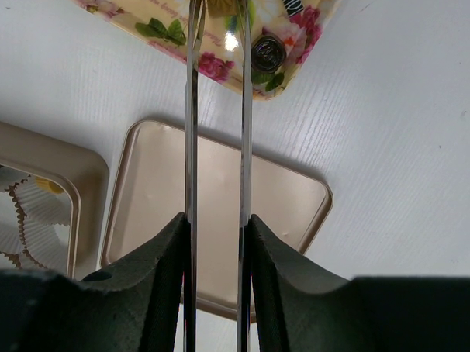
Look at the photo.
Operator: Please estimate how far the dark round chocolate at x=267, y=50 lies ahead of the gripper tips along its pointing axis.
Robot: 12.2 cm.
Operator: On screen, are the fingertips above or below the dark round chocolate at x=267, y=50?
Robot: Below.
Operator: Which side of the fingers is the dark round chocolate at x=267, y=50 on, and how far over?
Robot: 3.3 cm to the right.
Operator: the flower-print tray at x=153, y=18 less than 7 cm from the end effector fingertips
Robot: No.
